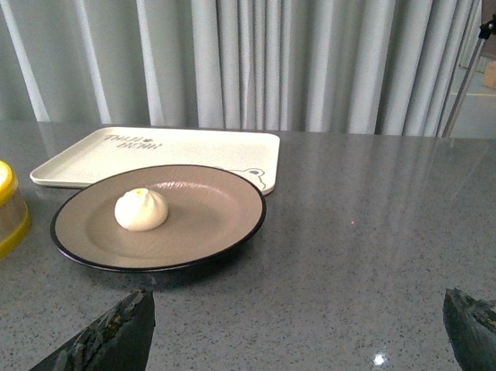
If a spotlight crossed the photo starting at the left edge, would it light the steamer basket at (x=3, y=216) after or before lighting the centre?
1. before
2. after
1
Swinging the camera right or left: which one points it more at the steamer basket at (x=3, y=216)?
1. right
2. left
2
